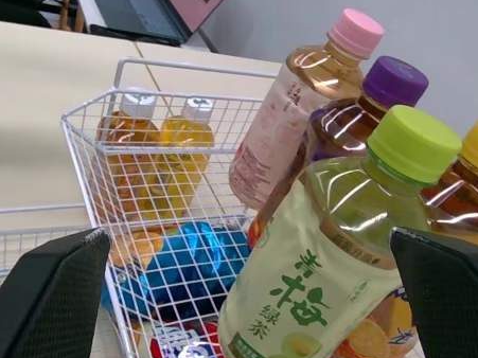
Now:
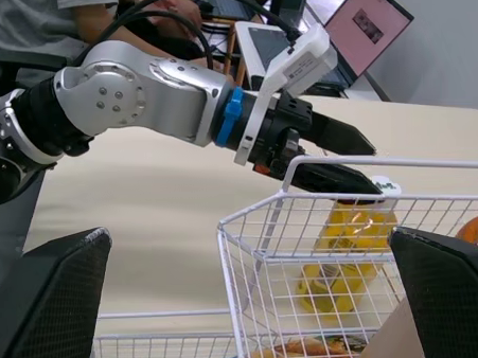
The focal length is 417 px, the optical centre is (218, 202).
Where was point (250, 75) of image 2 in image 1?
[89, 25]
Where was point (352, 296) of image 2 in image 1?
[184, 196]
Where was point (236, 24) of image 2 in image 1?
out of view
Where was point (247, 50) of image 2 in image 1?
out of view
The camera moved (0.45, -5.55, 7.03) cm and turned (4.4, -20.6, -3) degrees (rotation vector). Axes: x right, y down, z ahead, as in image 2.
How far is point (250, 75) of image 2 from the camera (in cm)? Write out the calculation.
Same point in image 1: (89, 25)
Lens distortion: small
Without the rotation = (89, 25) rotated by (-4.4, 20.6, 3) degrees = (252, 66)
Disparity in y = 66 - 75 = -9 px, too small to triangulate
Depth ≈ 113.3 cm
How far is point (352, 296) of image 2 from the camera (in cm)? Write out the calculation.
Same point in image 1: (184, 196)
Lens distortion: small
Without the rotation = (184, 196) rotated by (-4.4, 20.6, 3) degrees = (337, 231)
Disparity in y = 231 - 296 = -65 px
Pixels from centre = 231 - 202 = 29 px
Depth = (focal length * move down - pixels from centre * move ahead) / disparity = (417 * (-5.55) - 29 * 7.03) / (-65) = (-2314.35 - 203.87) / (-65) = -2518.22 / (-65) = 38.7 cm
